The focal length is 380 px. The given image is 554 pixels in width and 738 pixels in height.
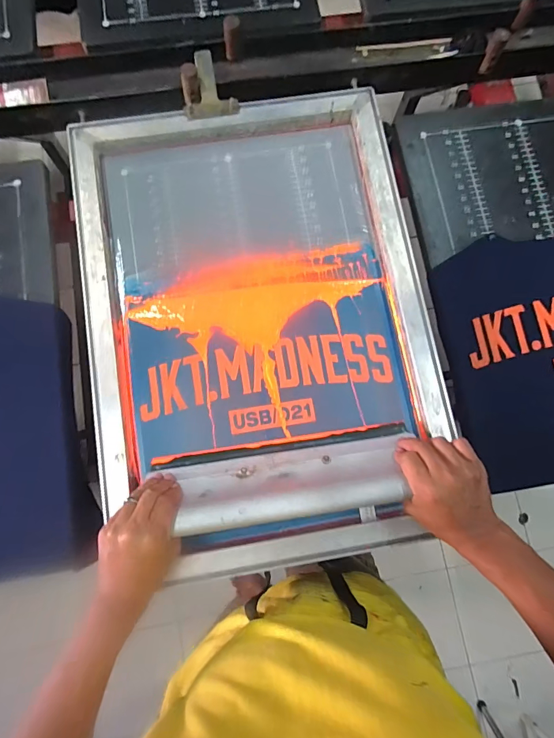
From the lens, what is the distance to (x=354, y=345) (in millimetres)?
553

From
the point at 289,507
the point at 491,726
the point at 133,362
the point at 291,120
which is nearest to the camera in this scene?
the point at 289,507

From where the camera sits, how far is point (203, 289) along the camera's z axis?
564 mm

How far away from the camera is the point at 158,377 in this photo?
1.743 ft

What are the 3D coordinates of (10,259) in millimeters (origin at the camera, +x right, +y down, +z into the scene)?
(-392, -159, 561)

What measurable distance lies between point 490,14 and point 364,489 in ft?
2.583

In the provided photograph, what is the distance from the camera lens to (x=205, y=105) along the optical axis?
23.21 inches

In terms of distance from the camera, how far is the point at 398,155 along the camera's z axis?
64.5 centimetres

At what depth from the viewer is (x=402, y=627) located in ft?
1.468

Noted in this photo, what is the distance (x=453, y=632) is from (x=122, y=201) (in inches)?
56.06

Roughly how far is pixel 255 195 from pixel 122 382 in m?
0.341

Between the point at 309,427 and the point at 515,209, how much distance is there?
0.467 meters

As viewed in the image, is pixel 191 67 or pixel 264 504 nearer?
pixel 264 504

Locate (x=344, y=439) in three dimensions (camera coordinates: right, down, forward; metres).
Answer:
(0.089, 0.096, 0.508)

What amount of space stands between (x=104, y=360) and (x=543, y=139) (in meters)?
0.745

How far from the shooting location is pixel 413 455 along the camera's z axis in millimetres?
424

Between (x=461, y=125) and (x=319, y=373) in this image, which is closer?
(x=319, y=373)

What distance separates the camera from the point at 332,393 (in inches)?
21.23

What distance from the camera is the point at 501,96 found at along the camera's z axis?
2.223 ft

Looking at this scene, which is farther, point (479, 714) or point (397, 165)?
point (479, 714)

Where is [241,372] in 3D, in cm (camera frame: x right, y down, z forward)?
(-5.2, 0.7, 53.9)

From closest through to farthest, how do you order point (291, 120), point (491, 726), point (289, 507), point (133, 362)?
1. point (289, 507)
2. point (133, 362)
3. point (291, 120)
4. point (491, 726)

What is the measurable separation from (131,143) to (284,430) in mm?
491
